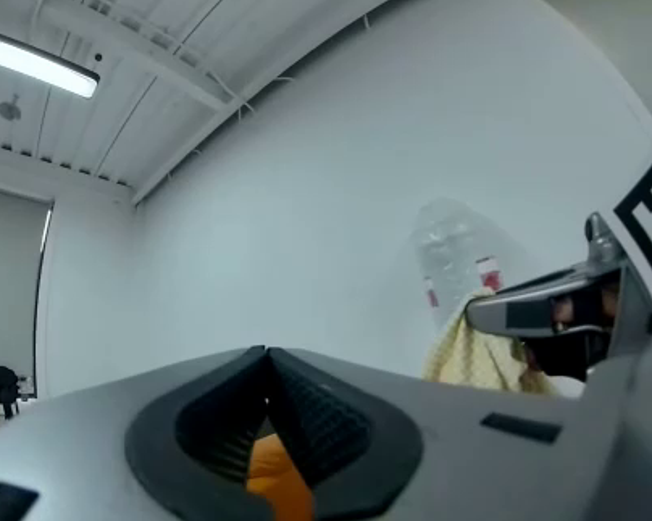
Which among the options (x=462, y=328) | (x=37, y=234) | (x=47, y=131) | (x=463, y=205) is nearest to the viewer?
(x=462, y=328)

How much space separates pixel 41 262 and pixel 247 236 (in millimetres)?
2553

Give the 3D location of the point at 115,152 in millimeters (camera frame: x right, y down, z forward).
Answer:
(-2253, -1155, 1841)

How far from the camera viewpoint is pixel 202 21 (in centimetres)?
102.7

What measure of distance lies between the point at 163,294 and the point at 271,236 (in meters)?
1.42

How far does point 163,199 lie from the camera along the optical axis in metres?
2.28

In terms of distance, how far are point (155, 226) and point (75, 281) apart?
1.15 meters

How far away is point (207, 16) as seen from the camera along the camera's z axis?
39.66 inches

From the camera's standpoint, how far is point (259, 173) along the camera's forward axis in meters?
1.60

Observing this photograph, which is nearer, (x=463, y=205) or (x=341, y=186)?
(x=463, y=205)

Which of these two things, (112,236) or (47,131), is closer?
(47,131)

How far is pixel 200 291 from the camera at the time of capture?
1.74 meters

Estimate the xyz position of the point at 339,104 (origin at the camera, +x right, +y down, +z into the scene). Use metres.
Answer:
(0.124, -0.952, 1.337)

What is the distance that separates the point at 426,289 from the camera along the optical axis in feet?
2.85

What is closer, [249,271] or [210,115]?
[249,271]

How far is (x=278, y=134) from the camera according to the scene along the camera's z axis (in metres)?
1.56

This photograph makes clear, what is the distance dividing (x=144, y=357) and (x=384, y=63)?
335.3 centimetres

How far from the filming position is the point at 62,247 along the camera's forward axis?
1703 mm

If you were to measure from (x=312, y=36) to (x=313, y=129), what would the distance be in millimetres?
694

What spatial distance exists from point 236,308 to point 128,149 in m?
2.17

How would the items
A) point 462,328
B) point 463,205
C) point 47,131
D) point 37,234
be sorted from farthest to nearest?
1. point 37,234
2. point 47,131
3. point 463,205
4. point 462,328

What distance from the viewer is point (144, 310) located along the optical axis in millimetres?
2195

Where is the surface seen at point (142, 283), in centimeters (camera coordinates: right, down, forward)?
(-205.4, 32.2, 228.7)
